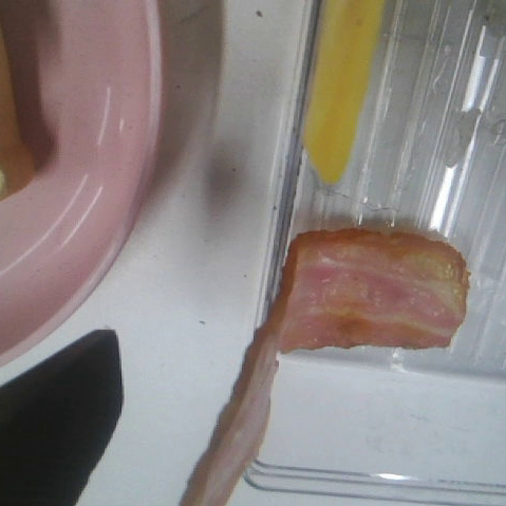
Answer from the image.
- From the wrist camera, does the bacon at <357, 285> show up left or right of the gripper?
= right
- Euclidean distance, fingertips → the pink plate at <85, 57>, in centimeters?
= 10.7
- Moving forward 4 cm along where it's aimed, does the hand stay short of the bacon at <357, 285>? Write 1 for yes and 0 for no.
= 1
